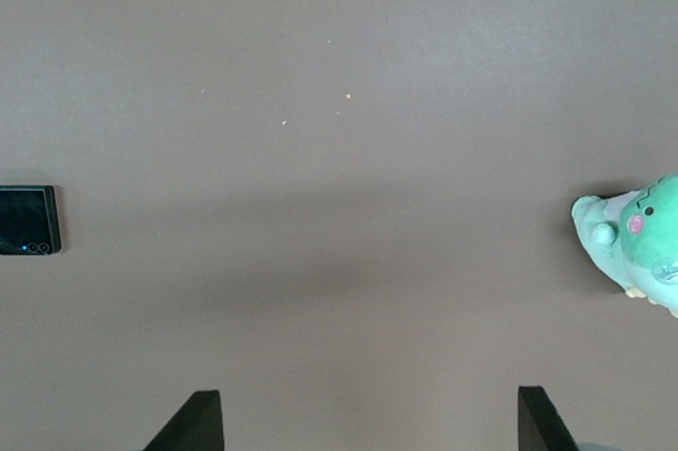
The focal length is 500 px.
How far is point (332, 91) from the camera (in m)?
0.57
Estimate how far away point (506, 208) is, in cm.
59.2
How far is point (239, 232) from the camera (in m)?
0.60
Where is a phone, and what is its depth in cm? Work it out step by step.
Pixel: (22, 219)
Endpoints: (23, 185), (23, 254)
Span in pixels = 254 - 185 = 69 px
True span ≈ 8.5 cm
Distance from the camera = focal length × true span / span in pixels = 500 × 8.5 / 69 = 61.6 cm
